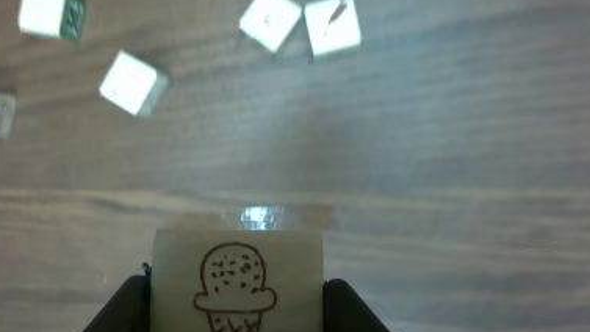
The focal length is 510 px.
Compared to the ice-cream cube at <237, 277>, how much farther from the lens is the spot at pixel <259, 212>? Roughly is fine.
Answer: approx. 27 centimeters
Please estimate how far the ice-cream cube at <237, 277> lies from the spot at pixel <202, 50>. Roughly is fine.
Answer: approx. 29 centimeters
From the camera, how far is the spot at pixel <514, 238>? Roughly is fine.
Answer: approx. 35 centimeters
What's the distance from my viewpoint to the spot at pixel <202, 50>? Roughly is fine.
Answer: approx. 35 centimeters
